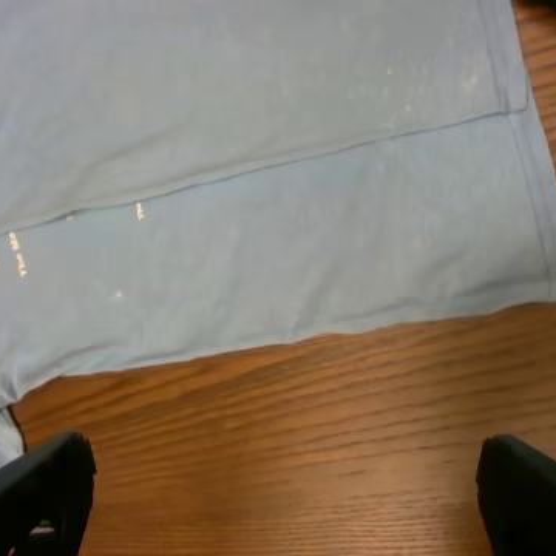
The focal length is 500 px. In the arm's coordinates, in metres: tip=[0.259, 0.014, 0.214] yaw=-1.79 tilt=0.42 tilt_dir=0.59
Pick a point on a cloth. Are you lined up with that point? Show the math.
Cloth: pixel (400, 230)
Spot straight below the gripper: (398, 282)
Gap right in the image ≈ 0.000 m
Gap up in the image ≈ 0.032 m
Image right, in the arm's axes = (cos(yaw), sin(yaw)) = (cos(-1.79), sin(-1.79)) = (-0.217, -0.976)
Image up, in the arm's axes = (-sin(yaw), cos(yaw)) = (0.976, -0.217)
Move = gap right × image right + gap up × image up = 0.000 × (-0.217, -0.976) + 0.032 × (0.976, -0.217) = (0.031, -0.007) m
Goal = tip + move = (0.259, 0.014) + (0.031, -0.007) = (0.290, 0.007) m
Length of the move = √(0.031² + (-0.007)²) = 0.032 m
Lined up (within 0.02 m)? 0.032 ≥ 0.02, so no
